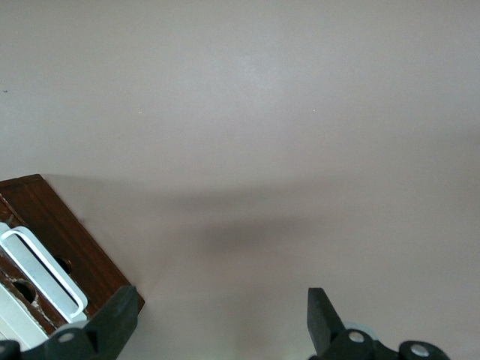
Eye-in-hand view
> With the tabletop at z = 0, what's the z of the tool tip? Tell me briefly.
The tool tip's height over the tabletop is 42.3 centimetres.
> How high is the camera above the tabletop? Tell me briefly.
The lens's height over the tabletop is 56.9 centimetres.
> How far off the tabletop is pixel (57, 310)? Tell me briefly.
Measured up from the tabletop, pixel (57, 310) is at 18.8 centimetres.
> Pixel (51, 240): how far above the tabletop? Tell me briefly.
Measured up from the tabletop, pixel (51, 240) is at 10.5 centimetres.
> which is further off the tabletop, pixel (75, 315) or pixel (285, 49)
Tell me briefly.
The one that's higher is pixel (75, 315).
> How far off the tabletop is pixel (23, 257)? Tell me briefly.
Measured up from the tabletop, pixel (23, 257) is at 18.4 centimetres.
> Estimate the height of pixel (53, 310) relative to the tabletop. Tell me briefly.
Pixel (53, 310) is 19.2 centimetres above the tabletop.
